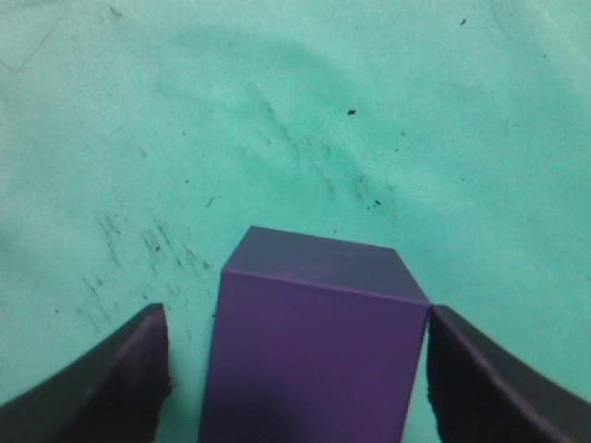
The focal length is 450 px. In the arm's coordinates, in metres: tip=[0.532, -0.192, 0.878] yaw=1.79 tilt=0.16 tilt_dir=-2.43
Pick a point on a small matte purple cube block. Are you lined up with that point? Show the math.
Small matte purple cube block: at (314, 351)
Spot straight below the gripper: (293, 300)
Offset right in the picture ≈ 0.006 m
Offset up in the picture ≈ -0.013 m
Picture right, in the arm's axes = (cos(yaw), sin(yaw)) = (cos(1.79), sin(1.79)) = (-0.217, 0.976)
Picture up, in the arm's axes = (-sin(yaw), cos(yaw)) = (-0.976, -0.217)
Move = offset right * picture right + offset up * picture up = 0.006 * (-0.217, 0.976) + (-0.013) * (-0.976, -0.217) = (0.011, 0.009) m
Target = tip + move = (0.532, -0.192) + (0.011, 0.009) = (0.543, -0.183) m
Distance to move = sqrt(0.011^2 + 0.009^2) = 0.014 m
Lined up (within 0.02 m)? 0.014 < 0.02, so yes
